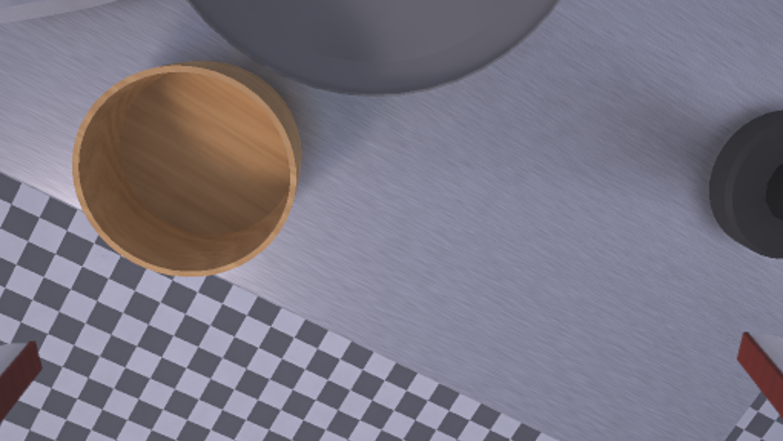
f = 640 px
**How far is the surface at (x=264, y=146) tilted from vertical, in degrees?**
90

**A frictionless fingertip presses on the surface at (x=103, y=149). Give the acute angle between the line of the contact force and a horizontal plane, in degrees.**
1

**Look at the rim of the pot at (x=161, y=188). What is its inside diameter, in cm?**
9.8

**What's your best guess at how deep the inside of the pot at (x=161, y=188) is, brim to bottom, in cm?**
5.2

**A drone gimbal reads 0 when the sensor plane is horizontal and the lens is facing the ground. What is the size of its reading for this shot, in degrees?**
18

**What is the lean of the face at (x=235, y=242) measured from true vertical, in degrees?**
2

